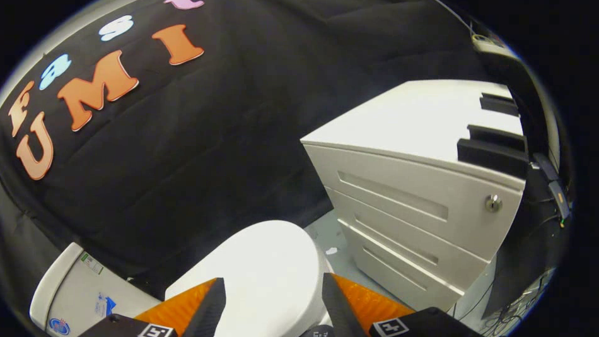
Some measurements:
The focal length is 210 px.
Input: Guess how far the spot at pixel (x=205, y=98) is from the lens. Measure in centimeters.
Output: 85 cm
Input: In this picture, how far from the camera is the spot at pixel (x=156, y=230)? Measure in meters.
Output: 0.82 m
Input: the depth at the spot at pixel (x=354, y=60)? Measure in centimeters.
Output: 108 cm
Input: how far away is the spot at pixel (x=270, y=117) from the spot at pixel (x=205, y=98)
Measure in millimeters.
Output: 339 mm
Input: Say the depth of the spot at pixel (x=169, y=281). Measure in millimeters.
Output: 886 mm
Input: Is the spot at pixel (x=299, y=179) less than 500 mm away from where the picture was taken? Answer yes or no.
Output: no
